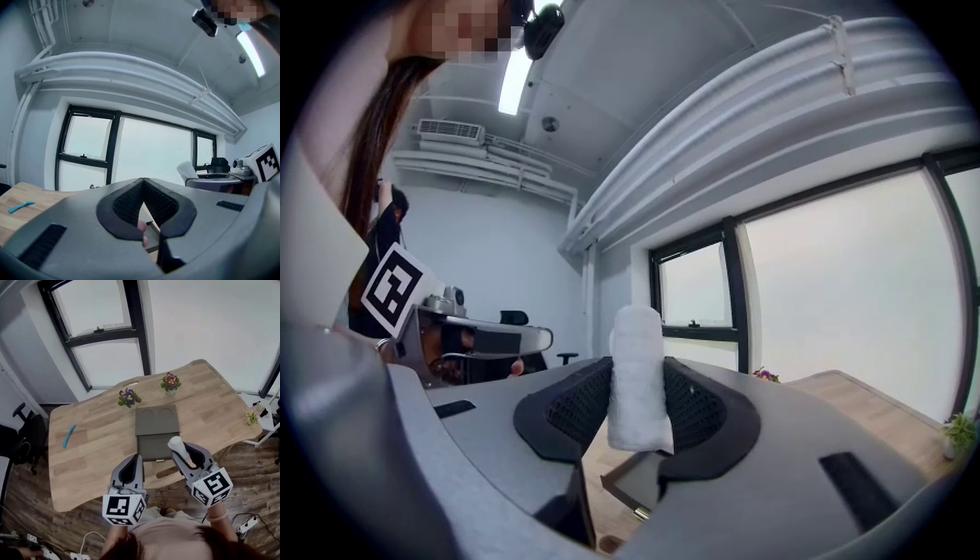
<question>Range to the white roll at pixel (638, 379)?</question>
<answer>9 centimetres</answer>
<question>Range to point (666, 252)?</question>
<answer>166 centimetres</answer>
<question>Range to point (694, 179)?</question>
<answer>106 centimetres</answer>
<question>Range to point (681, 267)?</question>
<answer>155 centimetres</answer>
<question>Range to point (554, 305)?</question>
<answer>201 centimetres</answer>
